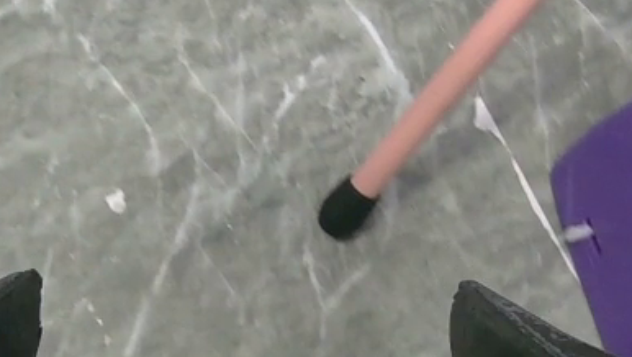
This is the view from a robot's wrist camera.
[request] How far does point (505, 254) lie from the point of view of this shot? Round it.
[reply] Somewhere near 32 cm.
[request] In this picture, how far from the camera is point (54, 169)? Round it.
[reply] Maybe 31 cm.
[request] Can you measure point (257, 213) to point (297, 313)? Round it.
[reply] ~5 cm
